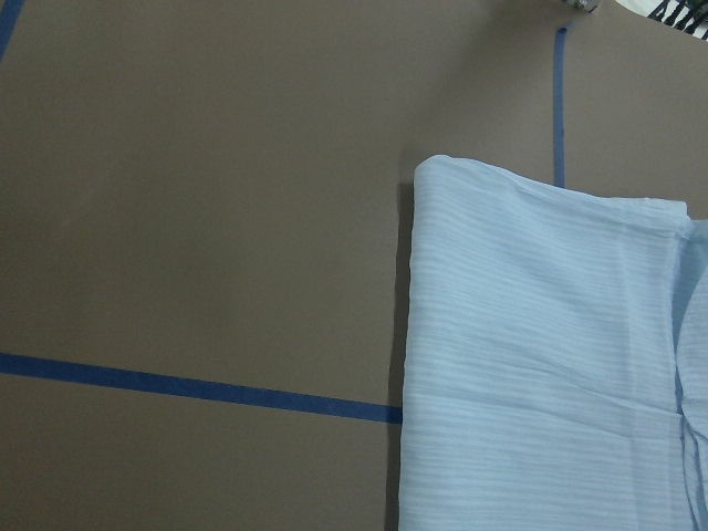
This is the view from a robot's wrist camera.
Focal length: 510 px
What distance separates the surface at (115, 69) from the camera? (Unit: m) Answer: I'd estimate 0.321 m.
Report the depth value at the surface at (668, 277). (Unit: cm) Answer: 40.4 cm, roughly.
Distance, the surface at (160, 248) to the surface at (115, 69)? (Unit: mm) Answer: I'd say 120 mm.
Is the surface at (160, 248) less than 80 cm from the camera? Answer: yes
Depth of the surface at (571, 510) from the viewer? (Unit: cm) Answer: 33.3 cm or so.
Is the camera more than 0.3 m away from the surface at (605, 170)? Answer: yes
